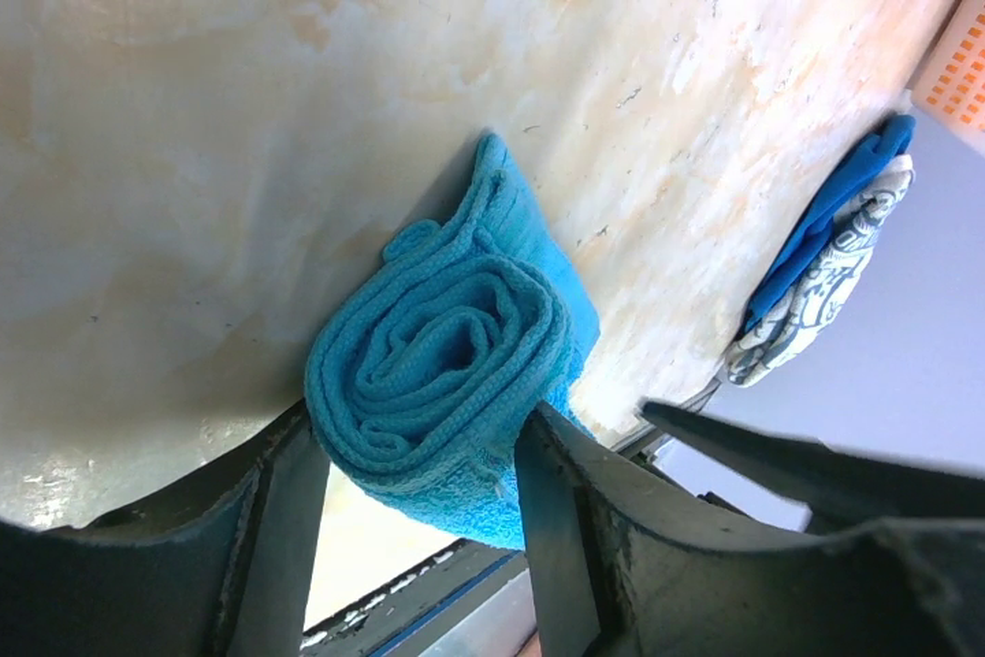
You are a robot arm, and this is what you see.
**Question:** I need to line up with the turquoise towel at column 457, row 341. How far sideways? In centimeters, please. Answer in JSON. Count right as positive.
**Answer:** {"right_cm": 0.9}

